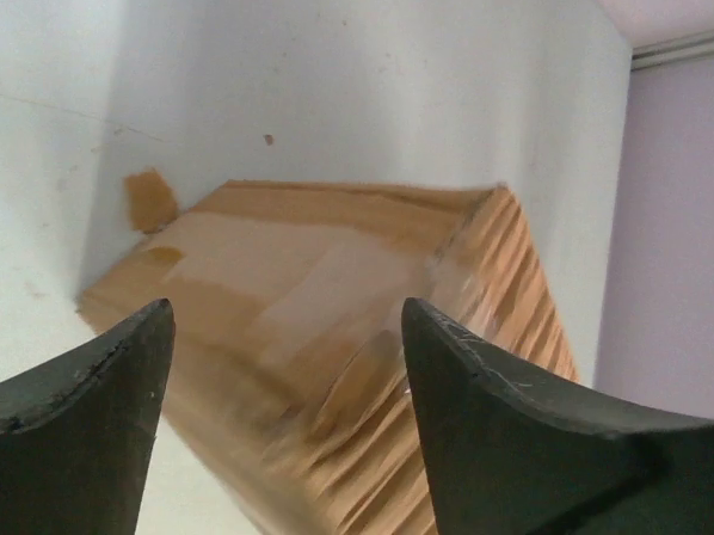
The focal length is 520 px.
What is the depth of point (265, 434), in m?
0.143
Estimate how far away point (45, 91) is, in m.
0.279
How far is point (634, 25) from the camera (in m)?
0.756
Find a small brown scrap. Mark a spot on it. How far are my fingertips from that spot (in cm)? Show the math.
Where the fingertips would meet: pixel (286, 310), depth ≈ 14.9 cm
Small brown scrap: pixel (149, 198), depth ≈ 31.8 cm
Forward = object depth - fingertip depth = 31.8 - 14.9 = 16.9 cm
Right of the fingertips ≈ -8.8 cm
Down from the fingertips ≈ -4.9 cm
Distance = √(forward² + right² + down²) = √(16.9² + (-8.8)² + (-4.9)²) = 19.7 cm
